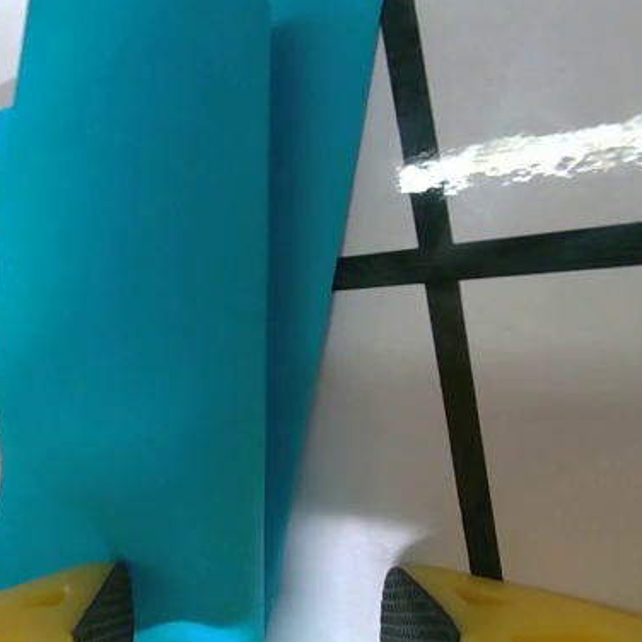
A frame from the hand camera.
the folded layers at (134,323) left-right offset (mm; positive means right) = -14
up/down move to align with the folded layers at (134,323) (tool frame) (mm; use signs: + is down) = -43
